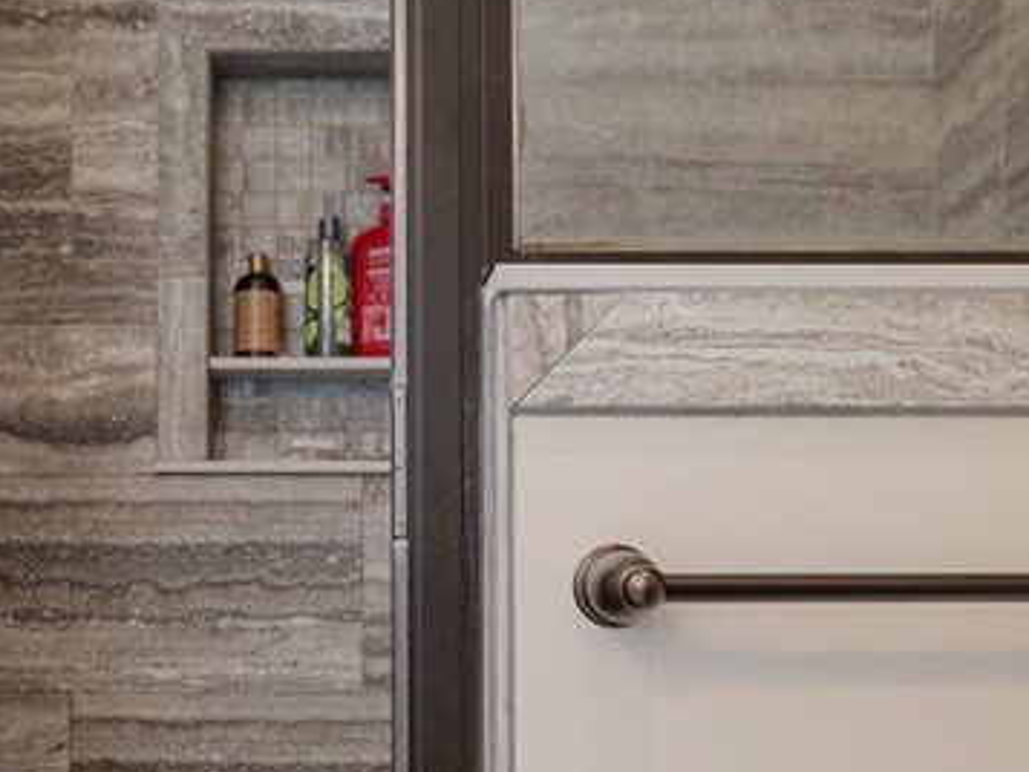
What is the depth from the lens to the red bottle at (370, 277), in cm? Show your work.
Edge pixels: (371, 175), (370, 358)
Actual span parallel to the image plane ~ 25.6 cm
Apparent span = sqrt((371 - 370)**2 + (358 - 175)**2) = 183 px
Focal length ~ 1590 px
Distance from the camera = focal length * actual span / apparent span = 1590 * 25.6 / 183 = 222.4 cm
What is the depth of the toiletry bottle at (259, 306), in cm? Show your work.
Edge pixels: (259, 253), (258, 358)
Actual span parallel to the image plane ~ 14.8 cm
Apparent span = sqrt((259 - 258)**2 + (358 - 253)**2) = 105 px
Distance from the camera = focal length * actual span / apparent span = 1590 * 14.8 / 105 = 224.1 cm
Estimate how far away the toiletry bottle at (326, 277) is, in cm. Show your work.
Edge pixels: (327, 212), (326, 358)
Actual span parallel to the image plane ~ 20.6 cm
Apparent span = sqrt((327 - 326)**2 + (358 - 212)**2) = 146 px
Distance from the camera = focal length * actual span / apparent span = 1590 * 20.6 / 146 = 224.3 cm
